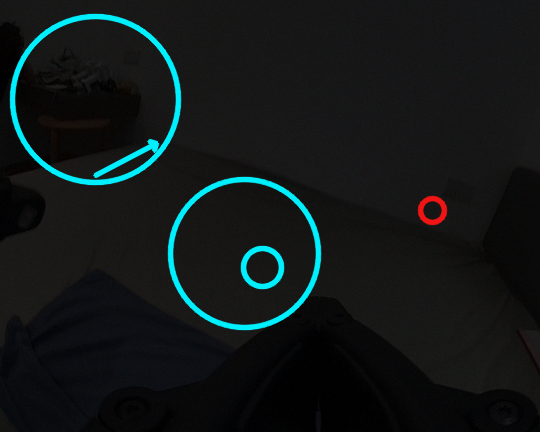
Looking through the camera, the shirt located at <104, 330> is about 42.6 cm away.
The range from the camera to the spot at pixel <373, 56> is 107.4 cm.
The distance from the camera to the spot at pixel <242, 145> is 145.2 cm.
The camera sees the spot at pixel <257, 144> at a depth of 142.1 cm.
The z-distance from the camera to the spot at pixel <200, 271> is 65.6 cm.
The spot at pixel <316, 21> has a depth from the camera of 110.2 cm.
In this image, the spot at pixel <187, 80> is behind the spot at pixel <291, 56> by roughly 23.1 cm.
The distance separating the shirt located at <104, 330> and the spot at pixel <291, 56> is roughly 134.0 cm.
